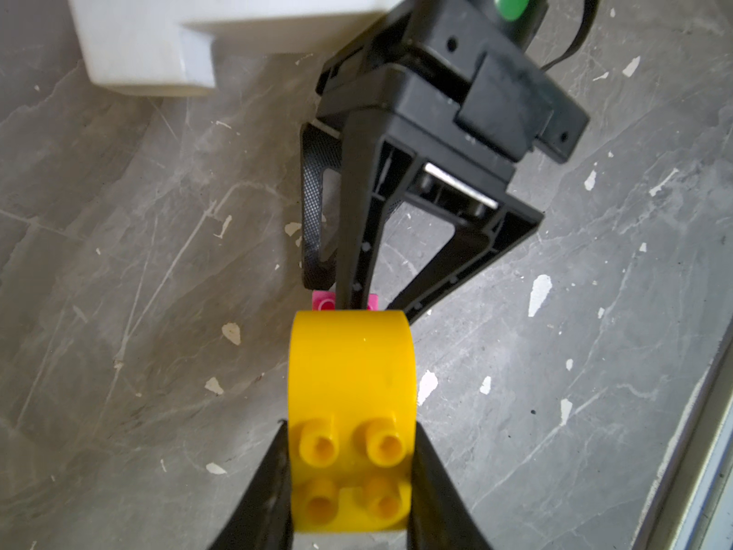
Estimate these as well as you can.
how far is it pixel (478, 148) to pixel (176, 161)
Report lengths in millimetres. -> 162 millimetres
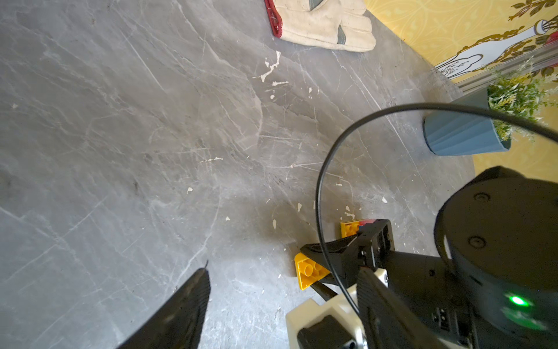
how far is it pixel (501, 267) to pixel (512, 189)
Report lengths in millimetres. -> 52 millimetres
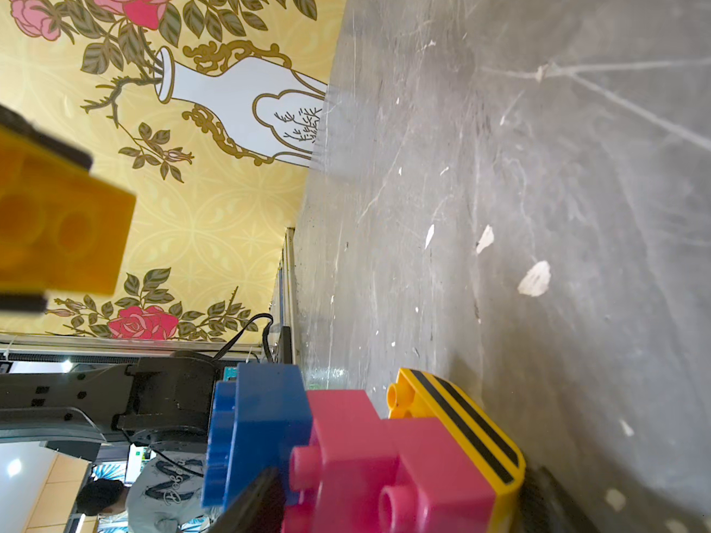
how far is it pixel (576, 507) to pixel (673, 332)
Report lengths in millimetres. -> 32 millimetres
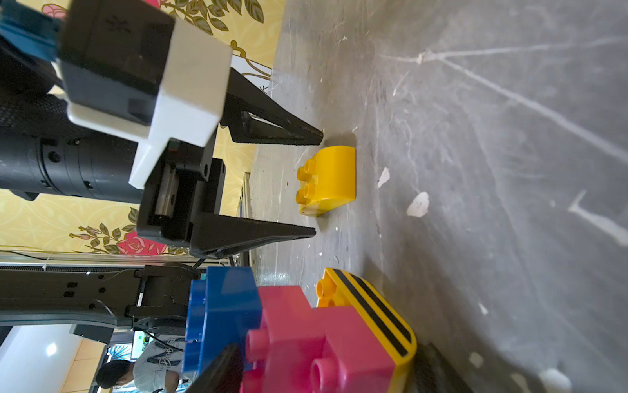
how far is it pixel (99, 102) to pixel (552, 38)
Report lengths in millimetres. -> 150 millimetres
